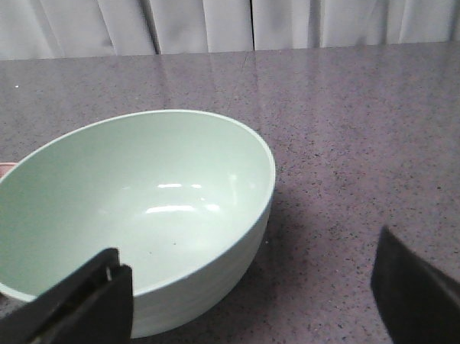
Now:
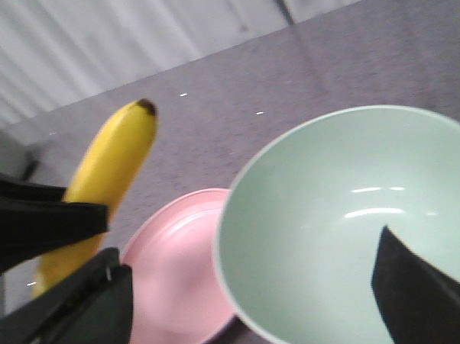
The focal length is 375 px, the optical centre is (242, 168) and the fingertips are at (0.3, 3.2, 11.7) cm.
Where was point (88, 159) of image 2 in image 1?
out of view
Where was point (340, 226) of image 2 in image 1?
[140, 217]
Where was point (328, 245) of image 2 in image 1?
[124, 233]
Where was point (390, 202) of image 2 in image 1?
[190, 199]
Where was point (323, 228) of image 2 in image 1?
[123, 217]
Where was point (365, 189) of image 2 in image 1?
[171, 186]
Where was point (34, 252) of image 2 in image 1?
out of view
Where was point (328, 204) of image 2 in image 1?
[134, 195]
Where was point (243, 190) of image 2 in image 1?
[32, 167]
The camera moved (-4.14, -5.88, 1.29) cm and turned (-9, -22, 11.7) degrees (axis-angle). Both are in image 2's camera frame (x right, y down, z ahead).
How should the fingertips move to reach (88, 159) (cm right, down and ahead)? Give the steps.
Match in image 1: out of view, so can't triangulate
Depth by eye ≈ 28.3 cm
Right of the camera = (x − centre x) × depth / focal length = (88 − 242) × 28.3 / 375 = -11.6 cm
Down from the camera = (y − centre y) × depth / focal length = (159 − 168) × 28.3 / 375 = -0.7 cm
Offset = (right, down, depth) − fingertips = (-11.6, -0.7, 28.3) − (0.3, 3.2, 11.7) = (-11.9, -3.9, 16.6) cm
Between the fingers? no
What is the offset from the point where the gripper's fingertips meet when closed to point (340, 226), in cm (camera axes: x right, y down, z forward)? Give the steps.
Match in image 1: (140, 217)
Lens distortion: small
With the camera's turn undone = (140, 217) rotated by (9, 22, -11.7) degrees = (292, 161)
Disparity in y = 161 − 226 = -65 px
Pixels from centre = 161 − 168 = -7 px
Depth = (focal length × move down − pixels from centre × move ahead) / disparity = (375 × (-5.88) − (-7) × 1.29) / (-65) = (-2205 − (-9.03)) / (-65) = -2195.97 / (-65) = 33.8 cm
Right of the camera = (x − centre x) × depth / focal length = (340 − 242) × 33.8 / 375 = 8.8 cm
Down from the camera = (y − centre y) × depth / focal length = (226 − 168) × 33.8 / 375 = 5.2 cm
Offset = (right, down, depth) − fingertips = (8.8, 5.2, 33.8) − (0.3, 3.2, 11.7) = (8.5, 2.0, 22.1) cm
Between the fingers? no
